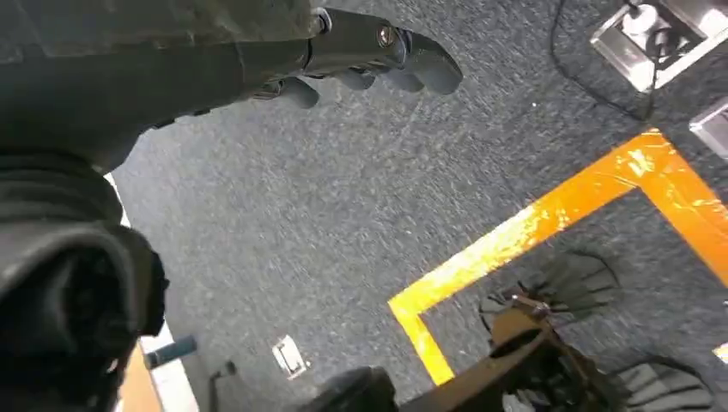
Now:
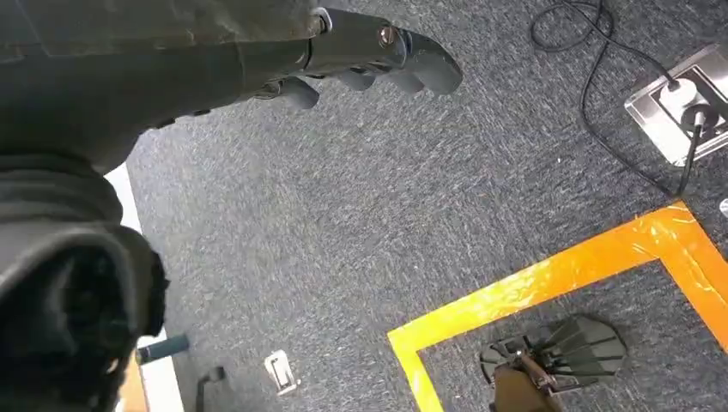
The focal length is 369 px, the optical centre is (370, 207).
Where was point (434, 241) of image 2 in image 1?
[423, 203]
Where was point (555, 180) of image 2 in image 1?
[533, 125]
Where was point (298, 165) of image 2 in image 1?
[282, 149]
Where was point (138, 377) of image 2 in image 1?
[149, 382]
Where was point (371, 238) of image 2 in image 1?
[361, 210]
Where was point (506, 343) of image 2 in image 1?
[502, 292]
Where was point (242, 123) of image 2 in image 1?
[222, 116]
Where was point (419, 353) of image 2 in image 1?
[421, 315]
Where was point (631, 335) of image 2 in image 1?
[619, 264]
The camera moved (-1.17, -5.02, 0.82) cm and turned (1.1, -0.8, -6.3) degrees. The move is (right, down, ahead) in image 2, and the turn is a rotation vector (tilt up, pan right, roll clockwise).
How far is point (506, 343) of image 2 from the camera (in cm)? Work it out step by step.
In image 1: (502, 292)
Lens distortion: small
With the camera's turn undone = (502, 292) rotated by (-1.1, 0.8, 6.3) degrees = (498, 314)
Disparity in y = 314 - 343 = -29 px
Pixels from centre = 314 - 207 = 107 px
Depth = (focal length * move down - pixels from centre * move ahead) / disparity = (369 * (-5.02) - 107 * 0.82) / (-29) = (-1852.38 - 87.74) / (-29) = -1940.12 / (-29) = 66.9 cm
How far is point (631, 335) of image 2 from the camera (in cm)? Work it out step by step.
In image 1: (619, 264)
Lens distortion: small
With the camera's turn undone = (619, 264) rotated by (-1.1, 0.8, 6.3) degrees = (619, 300)
Disparity in y = 300 - 335 = -35 px
Pixels from centre = 300 - 207 = 93 px
Depth = (focal length * move down - pixels from centre * move ahead) / disparity = (369 * (-5.02) - 93 * 0.82) / (-35) = (-1852.38 - 76.26) / (-35) = -1928.64 / (-35) = 55.1 cm
